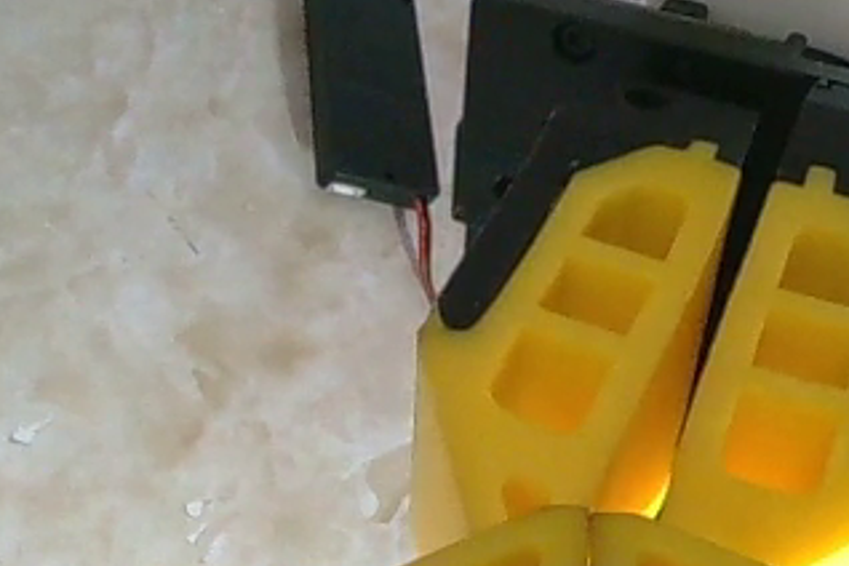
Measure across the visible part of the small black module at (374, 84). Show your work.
Physical span ≈ 6.8 cm
Edges: (309, 89), (424, 81)
Span in the image = √((424 − 309)² + (89 − 81)²) = 115 px
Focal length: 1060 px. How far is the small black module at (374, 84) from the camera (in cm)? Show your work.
Distance = focal length × physical span / span in the image = 1060 × 6.8 / 115 = 62.7 cm
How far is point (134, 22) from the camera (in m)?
0.527
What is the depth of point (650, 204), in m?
0.129
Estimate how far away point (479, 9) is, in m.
0.156
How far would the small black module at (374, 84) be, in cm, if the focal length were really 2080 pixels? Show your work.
Distance = focal length × physical span / span in the image = 2080 × 6.8 / 115 = 123.0 cm
